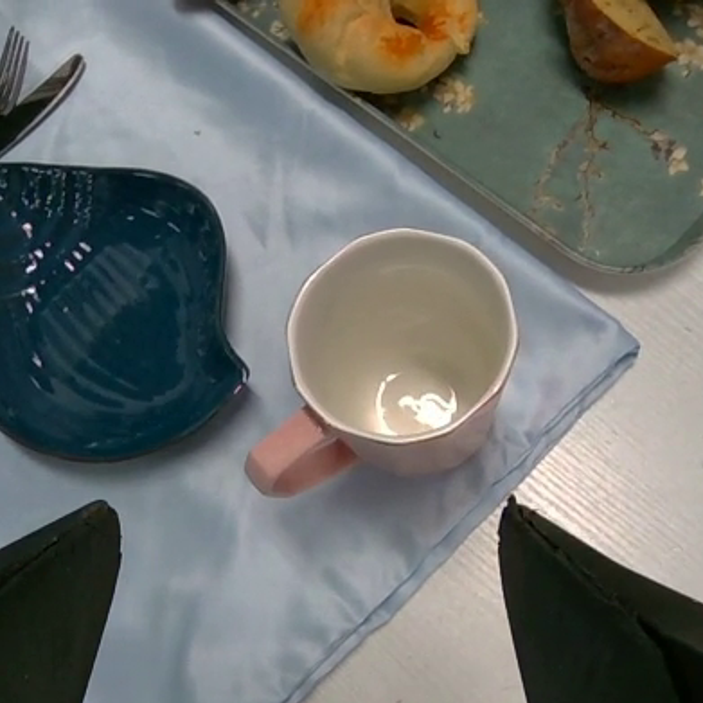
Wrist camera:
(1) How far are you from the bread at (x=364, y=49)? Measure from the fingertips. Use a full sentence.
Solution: Measured at the fingertips, my distance to the bread at (x=364, y=49) is 30cm.
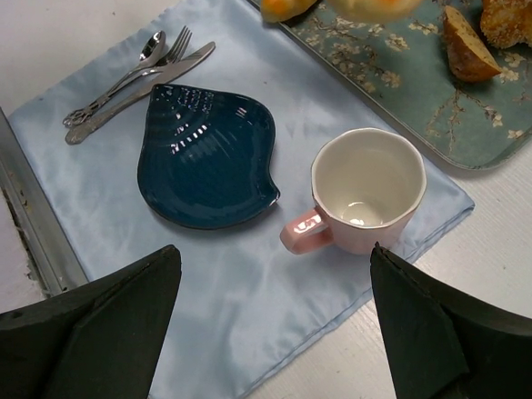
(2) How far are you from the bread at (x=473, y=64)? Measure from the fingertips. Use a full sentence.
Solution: Measured at the fingertips, my distance to the bread at (x=473, y=64) is 34cm.
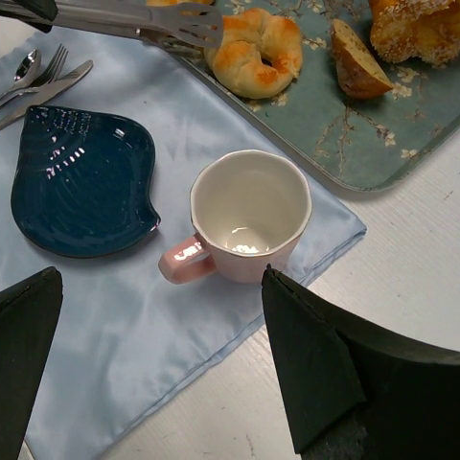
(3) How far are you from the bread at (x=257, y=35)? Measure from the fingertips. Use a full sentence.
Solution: Measured at the fingertips, my distance to the bread at (x=257, y=35) is 36cm.
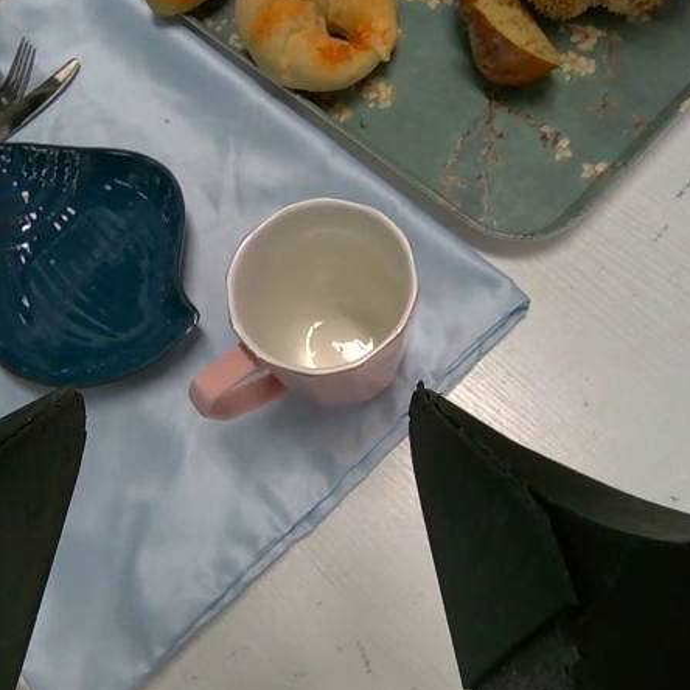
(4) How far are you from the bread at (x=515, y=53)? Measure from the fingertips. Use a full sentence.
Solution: Measured at the fingertips, my distance to the bread at (x=515, y=53) is 31cm.
